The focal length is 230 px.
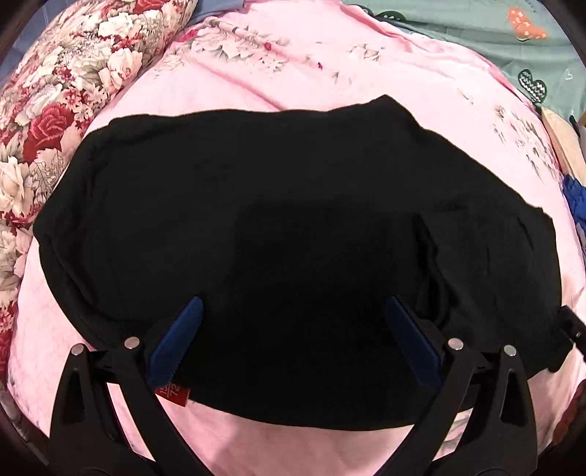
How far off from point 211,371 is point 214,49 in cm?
37.6

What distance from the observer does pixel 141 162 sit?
0.428 ft

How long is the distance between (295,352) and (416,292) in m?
0.072

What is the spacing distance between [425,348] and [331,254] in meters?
0.066

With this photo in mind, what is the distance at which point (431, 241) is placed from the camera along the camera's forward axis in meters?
0.115

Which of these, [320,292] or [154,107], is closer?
[320,292]

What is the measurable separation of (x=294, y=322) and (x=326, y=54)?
0.308 metres

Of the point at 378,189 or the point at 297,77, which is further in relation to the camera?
the point at 297,77

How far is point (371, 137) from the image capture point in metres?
0.145

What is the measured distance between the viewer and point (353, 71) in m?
0.214

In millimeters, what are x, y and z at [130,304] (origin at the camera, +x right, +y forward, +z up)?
(-92, 100, -40)

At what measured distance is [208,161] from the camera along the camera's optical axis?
0.431 feet

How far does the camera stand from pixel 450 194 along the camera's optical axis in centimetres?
13.6

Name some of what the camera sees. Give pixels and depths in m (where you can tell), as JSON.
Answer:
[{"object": "black pants", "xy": [256, 219], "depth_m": 0.119}, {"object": "red size tag", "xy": [172, 395]}, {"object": "pink sheet", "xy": [329, 66], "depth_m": 0.214}]

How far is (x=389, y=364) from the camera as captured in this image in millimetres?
93

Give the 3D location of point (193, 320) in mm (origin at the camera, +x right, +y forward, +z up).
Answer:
(-47, 93, -41)

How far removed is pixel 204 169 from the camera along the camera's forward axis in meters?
0.129

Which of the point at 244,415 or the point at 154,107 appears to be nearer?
the point at 244,415
